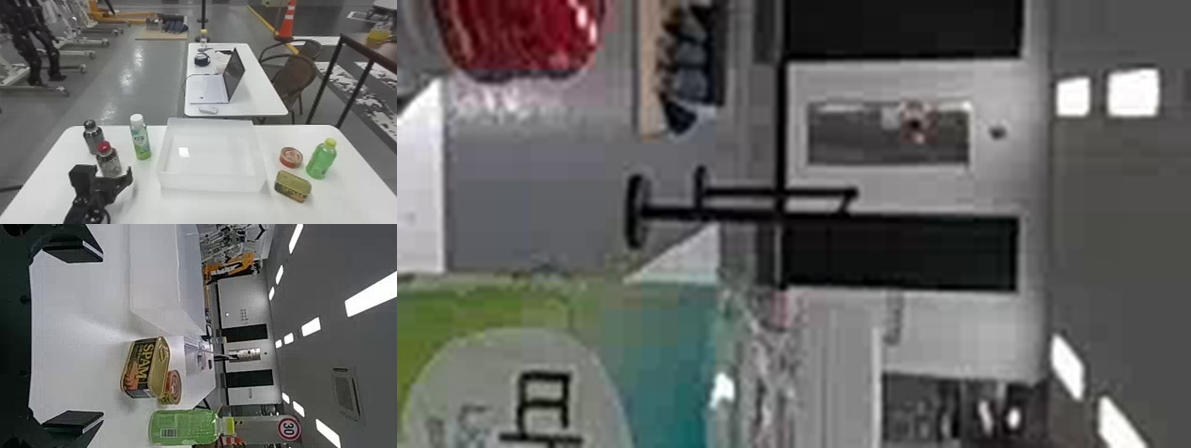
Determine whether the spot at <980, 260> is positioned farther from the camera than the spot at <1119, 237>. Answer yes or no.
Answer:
Yes
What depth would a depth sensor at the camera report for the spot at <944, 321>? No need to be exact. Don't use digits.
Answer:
Thirty-five feet
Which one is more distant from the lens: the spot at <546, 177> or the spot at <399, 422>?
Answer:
The spot at <546, 177>
